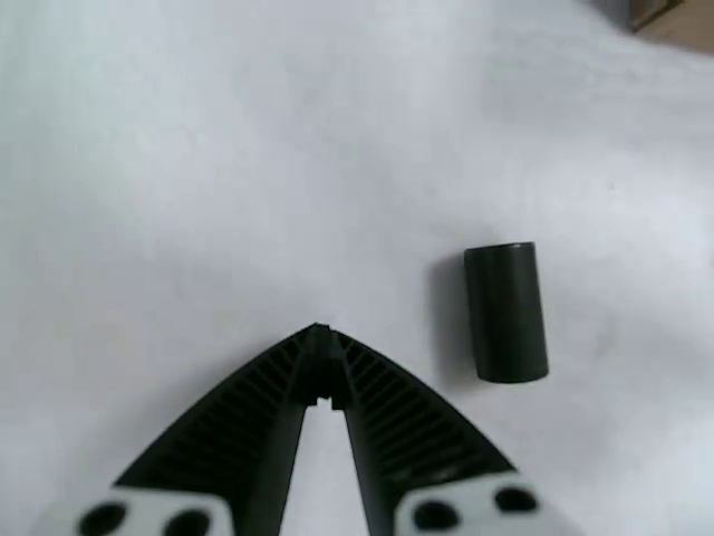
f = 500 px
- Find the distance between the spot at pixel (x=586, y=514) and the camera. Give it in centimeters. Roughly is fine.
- Maybe 14 centimeters.
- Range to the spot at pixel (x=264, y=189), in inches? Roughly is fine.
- It's 5 inches away.
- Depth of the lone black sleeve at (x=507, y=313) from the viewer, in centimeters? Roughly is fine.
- I'd say 13 centimeters.
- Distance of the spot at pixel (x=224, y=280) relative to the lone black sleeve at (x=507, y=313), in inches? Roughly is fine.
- They're about 3 inches apart.
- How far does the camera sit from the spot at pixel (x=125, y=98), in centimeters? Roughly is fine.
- Looks like 13 centimeters.
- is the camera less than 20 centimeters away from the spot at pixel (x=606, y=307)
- Yes.
